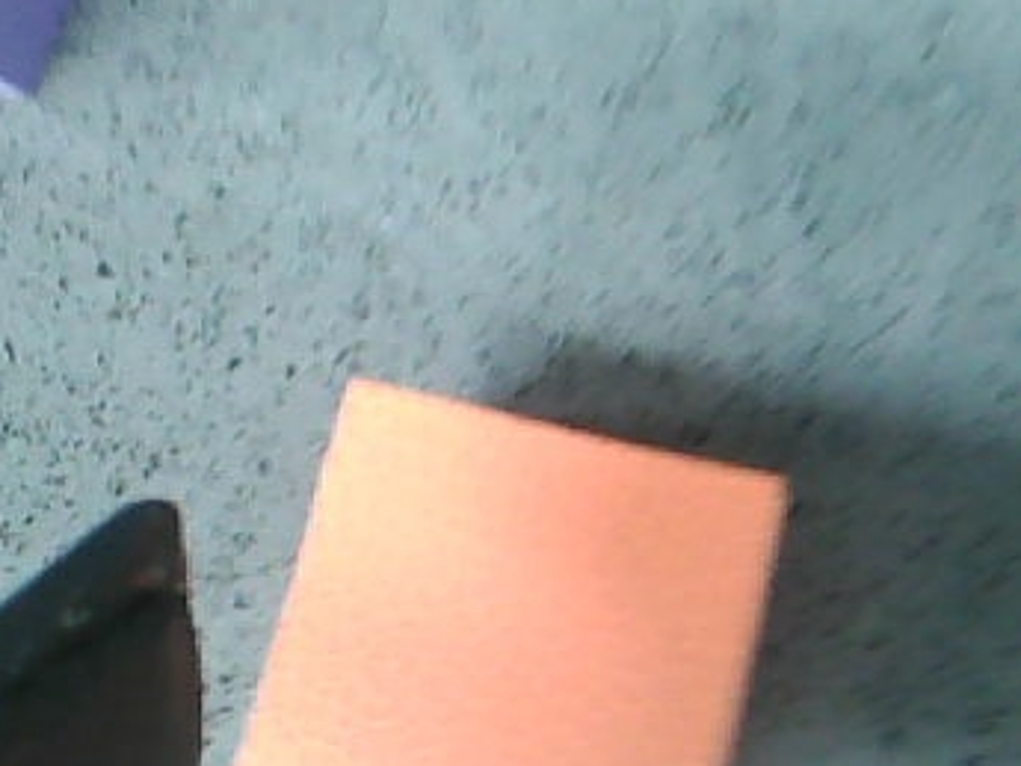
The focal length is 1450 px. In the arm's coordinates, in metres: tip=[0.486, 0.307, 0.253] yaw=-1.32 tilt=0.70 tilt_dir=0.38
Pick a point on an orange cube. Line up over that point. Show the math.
Orange cube: at (495, 726)
Spot straight below the gripper: (726, 625)
Error right in the image ≈ -0.029 m
Error up in the image ≈ -0.011 m
Image right, in the arm's axes = (cos(yaw), sin(yaw)) = (cos(-1.32), sin(-1.32)) = (0.248, -0.969)
Image up, in the arm's axes = (-sin(yaw), cos(yaw)) = (0.969, 0.248)
Move = error right × image right + error up × image up = -0.029 × (0.248, -0.969) + (-0.011) × (0.969, 0.248) = (-0.018, 0.025) m
New position = tip + move = (0.486, 0.307) + (-0.018, 0.025) = (0.468, 0.332) m
Length of the move = √((-0.018)² + 0.025²) = 0.031 m
Lined up already (within 0.02 m)? 0.031 ≥ 0.02, so no
